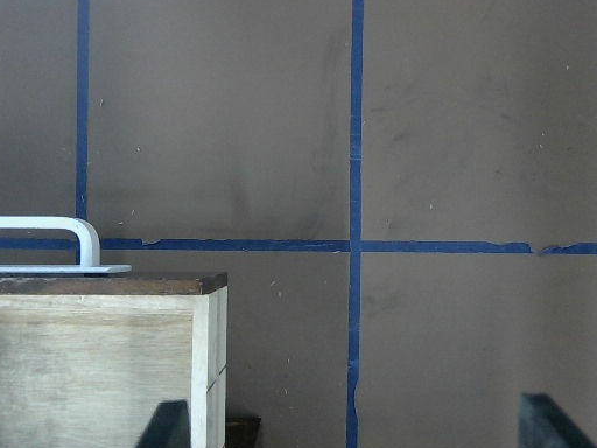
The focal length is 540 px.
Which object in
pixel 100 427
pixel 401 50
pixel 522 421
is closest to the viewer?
pixel 522 421

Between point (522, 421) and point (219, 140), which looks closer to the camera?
point (522, 421)

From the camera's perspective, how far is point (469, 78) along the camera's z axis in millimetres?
462

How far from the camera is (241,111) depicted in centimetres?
47.2

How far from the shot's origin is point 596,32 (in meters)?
0.455

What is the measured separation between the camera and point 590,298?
18.39 inches

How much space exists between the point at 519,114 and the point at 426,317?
19.4 centimetres

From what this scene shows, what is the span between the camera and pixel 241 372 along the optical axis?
1.587 feet

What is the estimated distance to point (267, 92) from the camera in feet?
1.541

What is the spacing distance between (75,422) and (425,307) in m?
0.287

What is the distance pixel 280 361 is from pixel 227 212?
0.455 ft

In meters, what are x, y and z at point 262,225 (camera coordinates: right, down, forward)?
(-0.031, 0.001, 0.476)

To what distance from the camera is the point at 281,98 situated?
1.540ft

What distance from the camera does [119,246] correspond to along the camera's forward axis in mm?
482

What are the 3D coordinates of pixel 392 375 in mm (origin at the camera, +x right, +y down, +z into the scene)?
(83, 133, 478)

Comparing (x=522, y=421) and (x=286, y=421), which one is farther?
(x=286, y=421)

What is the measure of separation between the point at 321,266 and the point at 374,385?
11.5 centimetres

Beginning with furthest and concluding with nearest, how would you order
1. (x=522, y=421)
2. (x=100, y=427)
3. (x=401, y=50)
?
1. (x=401, y=50)
2. (x=100, y=427)
3. (x=522, y=421)

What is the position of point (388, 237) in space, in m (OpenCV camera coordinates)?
(0.079, 0.012, 0.472)

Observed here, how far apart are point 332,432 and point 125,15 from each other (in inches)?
16.09

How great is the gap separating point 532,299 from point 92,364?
0.357 meters

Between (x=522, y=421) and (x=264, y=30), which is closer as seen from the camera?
(x=522, y=421)

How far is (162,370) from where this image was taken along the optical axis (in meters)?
0.360
